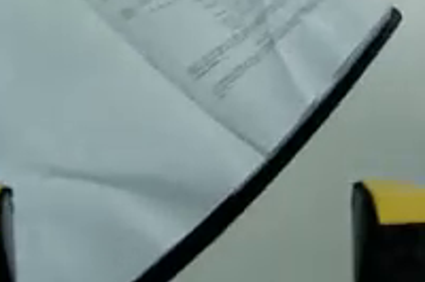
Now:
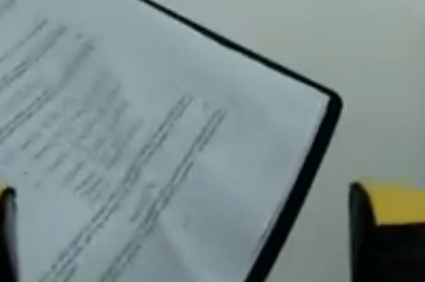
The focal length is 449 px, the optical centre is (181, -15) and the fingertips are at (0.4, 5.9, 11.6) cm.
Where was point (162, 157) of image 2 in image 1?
[280, 14]
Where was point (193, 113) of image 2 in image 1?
out of view
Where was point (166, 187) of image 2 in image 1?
[281, 29]
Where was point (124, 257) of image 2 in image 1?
[249, 62]
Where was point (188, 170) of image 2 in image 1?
[295, 23]
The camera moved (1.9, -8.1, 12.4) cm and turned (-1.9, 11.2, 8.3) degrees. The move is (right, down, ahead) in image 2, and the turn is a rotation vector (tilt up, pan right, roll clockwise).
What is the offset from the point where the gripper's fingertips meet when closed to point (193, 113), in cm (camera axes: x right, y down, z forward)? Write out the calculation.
Same point in image 1: out of view, so can't triangulate
Estimated depth ≈ 22.9 cm
Right of the camera ≈ 0.6 cm
Down from the camera ≈ 6.7 cm
From the fingertips = (right, down, depth) − fingertips = (0.6, 6.7, 22.9) − (0.4, 5.9, 11.6) = (0.2, 0.8, 11.3) cm
Between the fingers? no
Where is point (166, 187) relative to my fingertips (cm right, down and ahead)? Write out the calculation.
Same point in image 1: (281, 29)
Lens distortion: too large to triangulate
Estimated depth ≈ 19.5 cm
Right of the camera ≈ -0.7 cm
Down from the camera ≈ 9.5 cm
From the fingertips = (right, down, depth) − fingertips = (-0.7, 9.5, 19.5) − (0.4, 5.9, 11.6) = (-1.1, 3.6, 7.9) cm
Between the fingers? no
